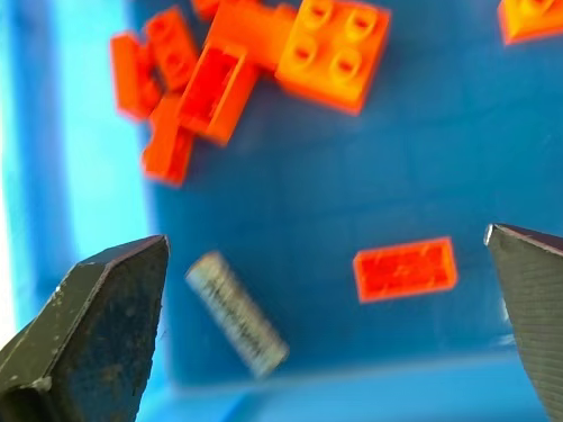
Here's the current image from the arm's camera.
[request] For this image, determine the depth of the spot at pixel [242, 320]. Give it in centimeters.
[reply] 15.7 centimeters
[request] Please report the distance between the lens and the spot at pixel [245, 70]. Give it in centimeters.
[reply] 15.9 centimeters
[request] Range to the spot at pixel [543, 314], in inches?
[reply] 3.0 inches
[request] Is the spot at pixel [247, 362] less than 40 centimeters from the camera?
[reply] yes
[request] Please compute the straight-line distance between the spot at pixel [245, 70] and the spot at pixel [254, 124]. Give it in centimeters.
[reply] 2.0 centimeters
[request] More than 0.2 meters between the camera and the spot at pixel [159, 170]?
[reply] no
